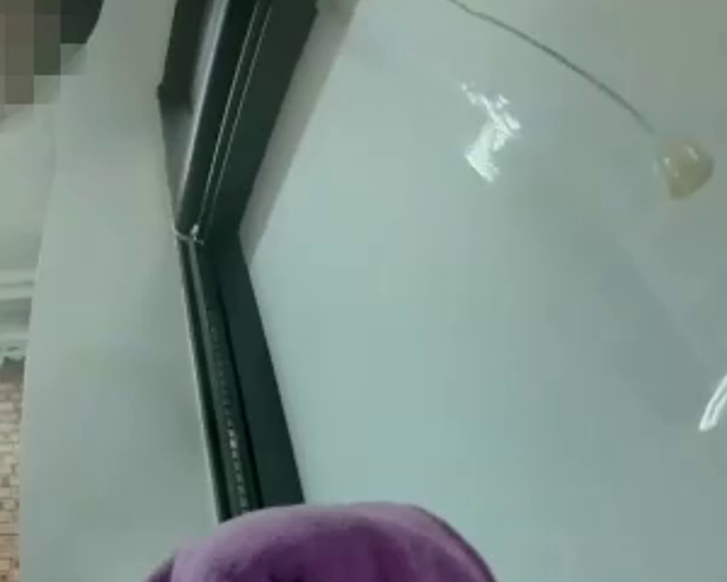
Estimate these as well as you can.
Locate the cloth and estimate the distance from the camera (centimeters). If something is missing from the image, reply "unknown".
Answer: column 359, row 563, 6.5 centimeters
